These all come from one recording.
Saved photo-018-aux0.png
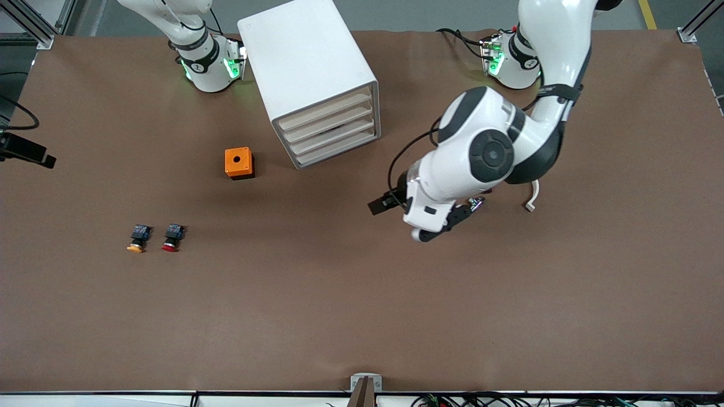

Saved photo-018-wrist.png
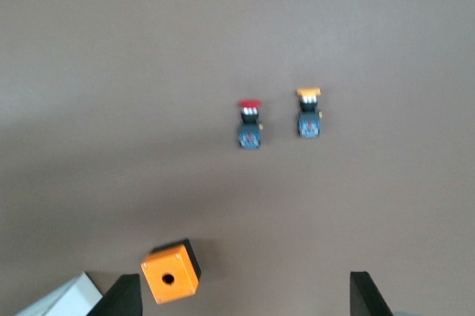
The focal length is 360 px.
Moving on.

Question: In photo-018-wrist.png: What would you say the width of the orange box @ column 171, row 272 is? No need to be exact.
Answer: About 9 cm, judging by the image.

